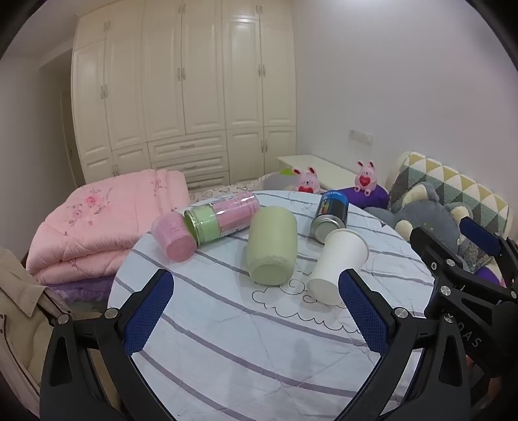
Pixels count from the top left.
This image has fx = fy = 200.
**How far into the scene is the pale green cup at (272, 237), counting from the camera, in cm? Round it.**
27 centimetres

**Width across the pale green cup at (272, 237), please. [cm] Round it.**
7 centimetres

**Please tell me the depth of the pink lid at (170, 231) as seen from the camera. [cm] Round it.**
30 centimetres

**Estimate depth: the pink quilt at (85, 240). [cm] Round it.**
59 centimetres

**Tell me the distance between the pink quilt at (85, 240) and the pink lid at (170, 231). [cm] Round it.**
64 centimetres

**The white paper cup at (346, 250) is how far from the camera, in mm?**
237 millimetres

